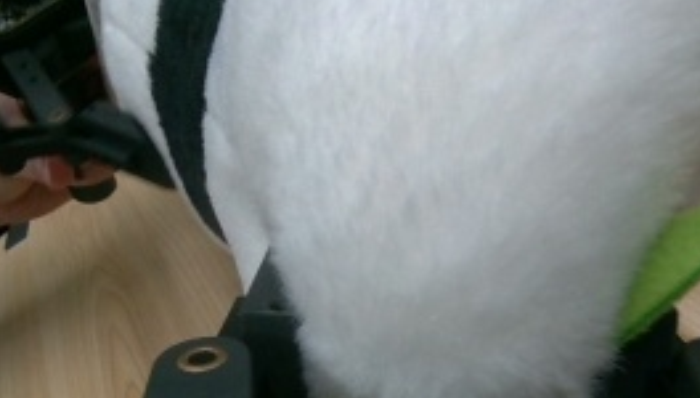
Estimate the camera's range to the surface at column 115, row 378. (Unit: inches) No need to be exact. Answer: 12
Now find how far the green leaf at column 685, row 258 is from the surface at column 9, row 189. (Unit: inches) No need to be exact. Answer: 13
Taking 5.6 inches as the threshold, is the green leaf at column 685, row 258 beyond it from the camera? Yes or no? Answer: no
